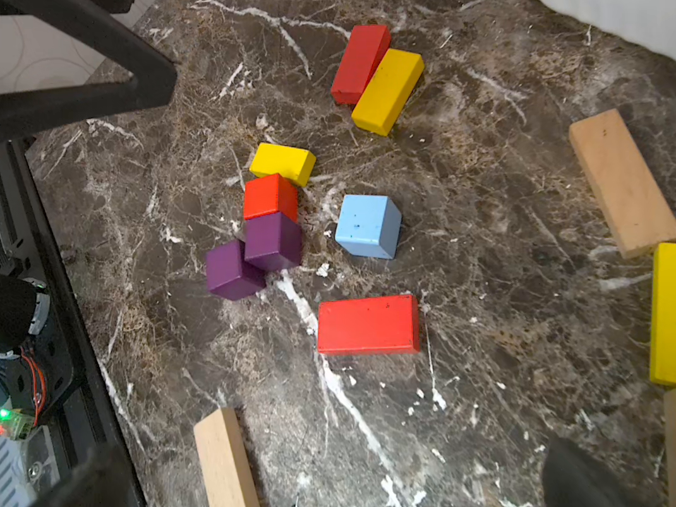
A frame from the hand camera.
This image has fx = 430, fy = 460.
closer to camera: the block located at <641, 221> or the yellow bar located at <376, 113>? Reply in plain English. The block is the nearer one.
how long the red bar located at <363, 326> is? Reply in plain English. 62 mm or so.
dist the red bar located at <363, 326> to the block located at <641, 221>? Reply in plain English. They're about 153 mm apart.
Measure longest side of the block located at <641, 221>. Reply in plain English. Roughly 74 mm at its longest.
